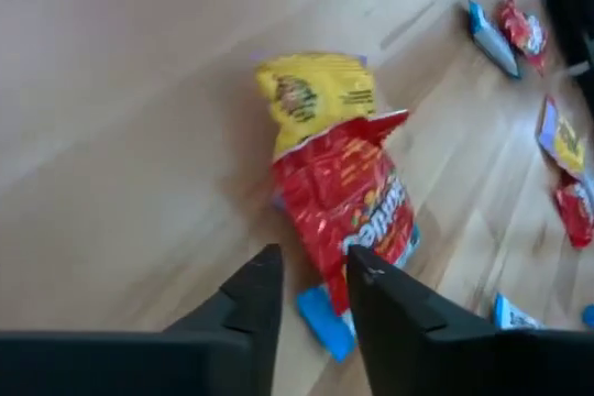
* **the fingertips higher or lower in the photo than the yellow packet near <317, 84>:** lower
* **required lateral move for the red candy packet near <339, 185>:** right
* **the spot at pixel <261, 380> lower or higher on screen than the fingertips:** lower
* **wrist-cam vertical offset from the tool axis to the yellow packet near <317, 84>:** up: 2 in
